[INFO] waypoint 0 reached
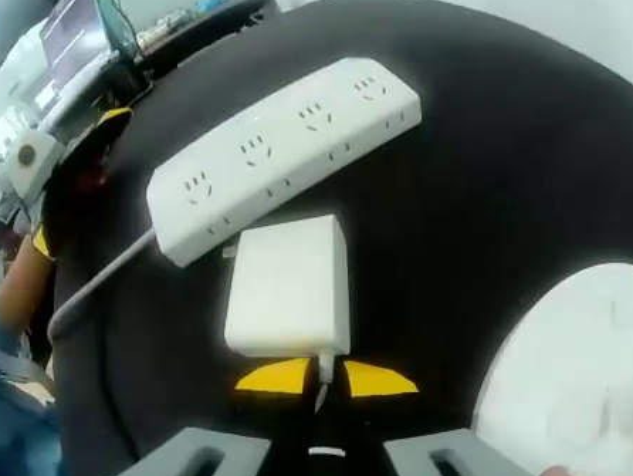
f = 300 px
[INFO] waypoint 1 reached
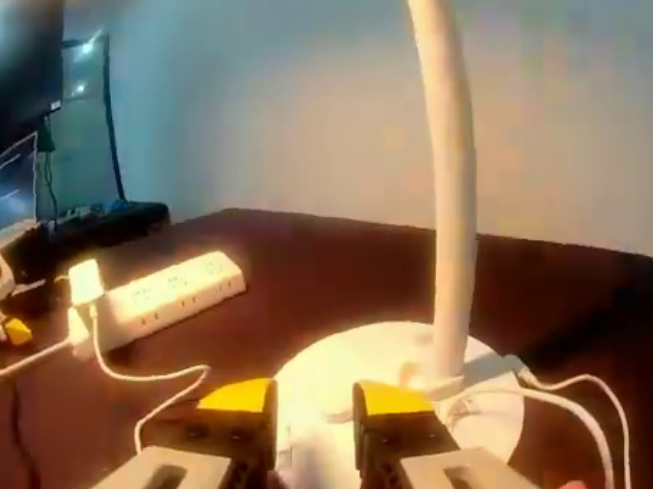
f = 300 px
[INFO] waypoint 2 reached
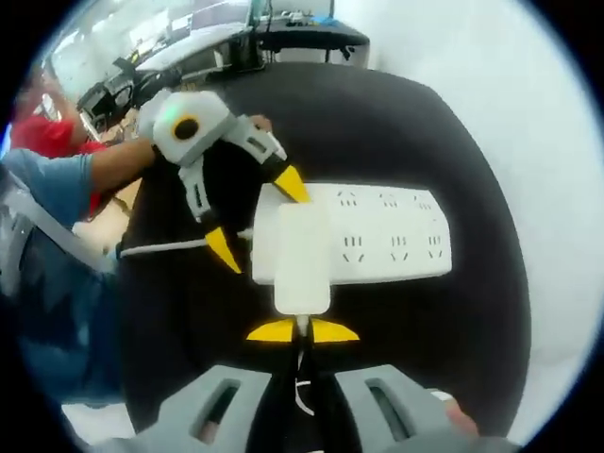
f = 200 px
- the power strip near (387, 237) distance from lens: 0.171 m.
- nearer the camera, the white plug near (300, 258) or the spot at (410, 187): The white plug near (300, 258).
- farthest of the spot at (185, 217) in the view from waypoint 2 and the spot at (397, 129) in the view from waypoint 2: The spot at (397, 129) in the view from waypoint 2.
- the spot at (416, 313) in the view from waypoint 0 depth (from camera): 0.135 m.
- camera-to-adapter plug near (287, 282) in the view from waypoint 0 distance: 0.131 m.
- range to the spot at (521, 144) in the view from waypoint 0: 0.167 m.
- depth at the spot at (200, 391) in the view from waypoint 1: 0.181 m.
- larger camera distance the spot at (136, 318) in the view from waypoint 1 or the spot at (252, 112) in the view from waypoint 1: The spot at (252, 112) in the view from waypoint 1.
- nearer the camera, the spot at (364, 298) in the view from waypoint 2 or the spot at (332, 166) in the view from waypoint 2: The spot at (364, 298) in the view from waypoint 2.
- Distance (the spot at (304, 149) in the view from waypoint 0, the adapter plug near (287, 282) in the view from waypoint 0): 0.091 m.
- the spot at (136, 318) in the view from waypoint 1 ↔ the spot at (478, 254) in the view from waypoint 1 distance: 0.387 m.
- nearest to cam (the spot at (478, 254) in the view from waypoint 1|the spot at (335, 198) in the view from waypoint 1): The spot at (478, 254) in the view from waypoint 1.
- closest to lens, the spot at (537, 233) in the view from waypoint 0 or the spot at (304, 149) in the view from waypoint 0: The spot at (537, 233) in the view from waypoint 0.
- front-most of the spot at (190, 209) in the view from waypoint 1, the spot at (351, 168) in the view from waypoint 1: The spot at (351, 168) in the view from waypoint 1.
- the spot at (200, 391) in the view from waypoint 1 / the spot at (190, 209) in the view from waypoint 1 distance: 1.089 m.
